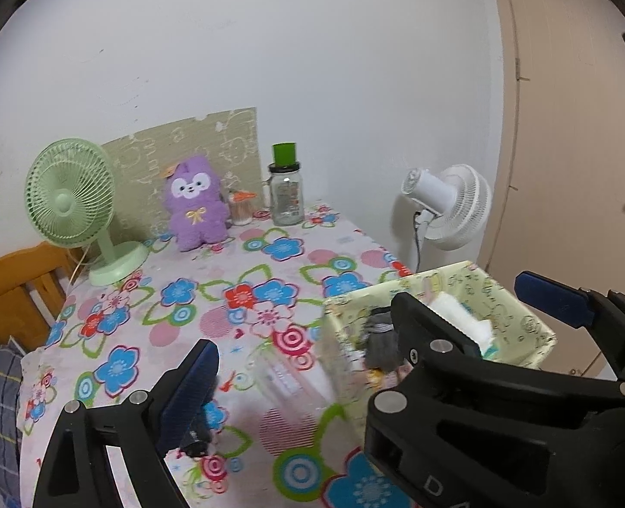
[request] the depth at point (483, 154)? [cm]
[reply] 94.4 cm
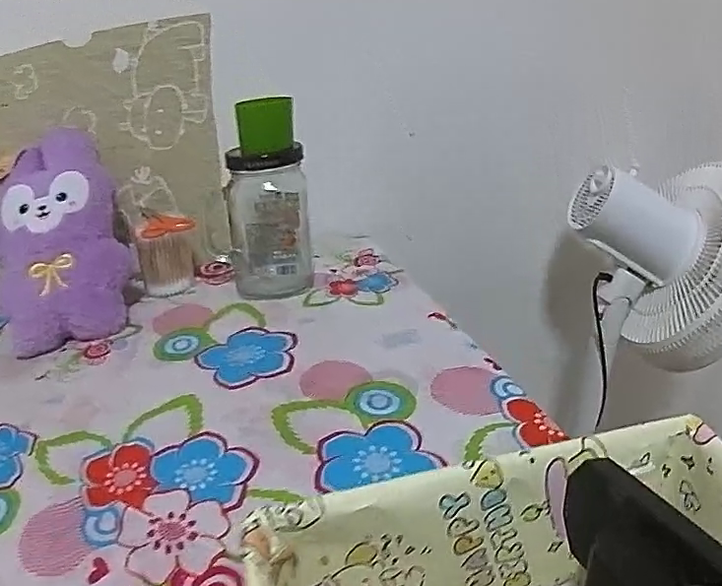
[request] the depth at point (381, 217)? [cm]
[reply] 74.4 cm
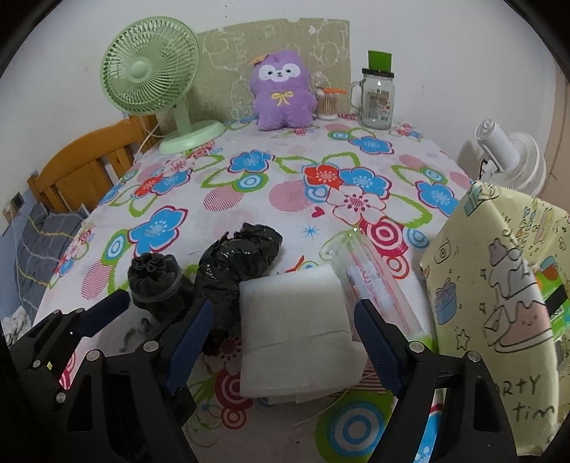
[request] the depth at point (420, 293)? [cm]
[reply] 15.4 cm
